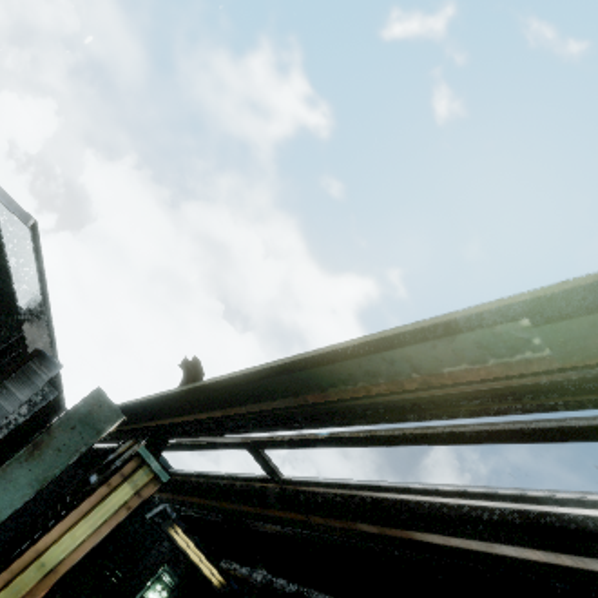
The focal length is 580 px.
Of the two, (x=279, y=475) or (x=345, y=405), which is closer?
(x=345, y=405)

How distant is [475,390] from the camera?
912 mm

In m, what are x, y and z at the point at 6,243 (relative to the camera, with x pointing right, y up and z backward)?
(-0.85, 0.17, -1.77)

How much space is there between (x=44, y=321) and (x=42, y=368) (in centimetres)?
28

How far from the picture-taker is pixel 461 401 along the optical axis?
1.10 meters

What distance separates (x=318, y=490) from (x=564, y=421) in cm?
230

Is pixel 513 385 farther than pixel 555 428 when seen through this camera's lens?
No

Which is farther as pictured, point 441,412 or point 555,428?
point 555,428

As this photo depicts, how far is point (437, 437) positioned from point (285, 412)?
1.45 metres

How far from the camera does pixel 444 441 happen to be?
261cm

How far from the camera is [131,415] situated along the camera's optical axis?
6.96 ft

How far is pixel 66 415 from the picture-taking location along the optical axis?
2.10 metres

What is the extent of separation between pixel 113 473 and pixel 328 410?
0.89 metres

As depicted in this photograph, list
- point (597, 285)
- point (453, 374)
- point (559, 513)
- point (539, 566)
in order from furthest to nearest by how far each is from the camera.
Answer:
1. point (539, 566)
2. point (559, 513)
3. point (453, 374)
4. point (597, 285)

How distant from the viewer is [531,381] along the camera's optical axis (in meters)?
0.79

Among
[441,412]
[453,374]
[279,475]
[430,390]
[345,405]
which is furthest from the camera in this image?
[279,475]

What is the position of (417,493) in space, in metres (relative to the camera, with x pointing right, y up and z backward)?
(0.64, -1.02, -3.08)

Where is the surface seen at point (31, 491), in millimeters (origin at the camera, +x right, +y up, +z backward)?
(-848, -614, -1993)

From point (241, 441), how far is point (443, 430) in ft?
6.64

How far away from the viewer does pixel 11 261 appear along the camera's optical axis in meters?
1.85

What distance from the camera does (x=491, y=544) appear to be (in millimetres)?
2890

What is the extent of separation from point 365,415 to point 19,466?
3.92 ft

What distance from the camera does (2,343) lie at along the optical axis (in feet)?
7.45
